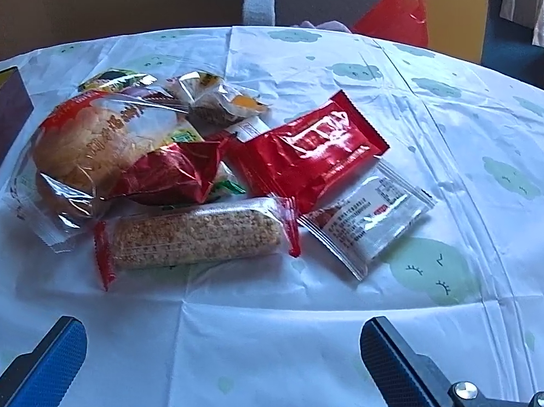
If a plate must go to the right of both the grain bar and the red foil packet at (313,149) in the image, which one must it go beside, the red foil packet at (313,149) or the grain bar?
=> the red foil packet
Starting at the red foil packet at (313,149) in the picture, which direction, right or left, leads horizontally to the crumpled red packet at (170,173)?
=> left
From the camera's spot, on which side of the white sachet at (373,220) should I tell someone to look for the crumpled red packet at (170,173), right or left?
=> left
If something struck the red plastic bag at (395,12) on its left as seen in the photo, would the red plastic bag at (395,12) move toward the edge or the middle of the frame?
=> the edge
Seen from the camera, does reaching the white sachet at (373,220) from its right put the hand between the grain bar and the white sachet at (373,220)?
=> no
